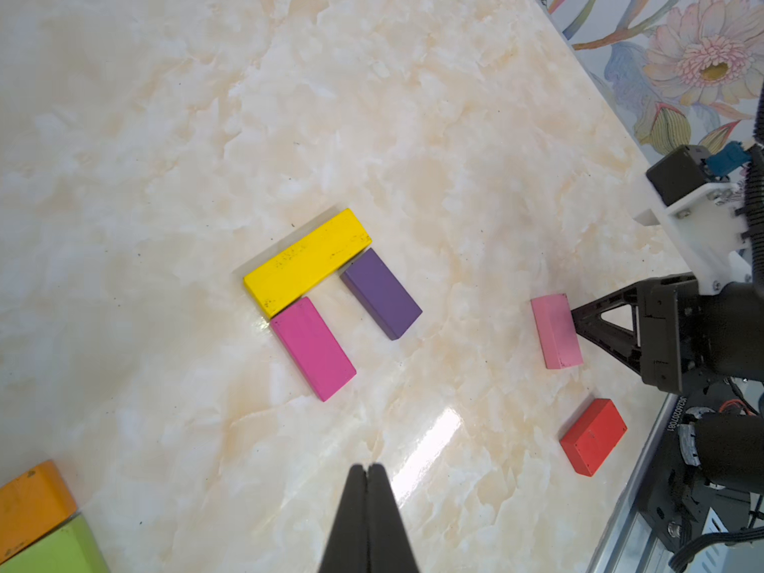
physical length of the purple rectangular block at 368,277 (mm) ... 59
physical length of the pink block at 301,329 (mm) ... 59
the pink block at 301,329 real width (mm) ... 29
width of the purple rectangular block at 368,277 in scene (mm) ... 31
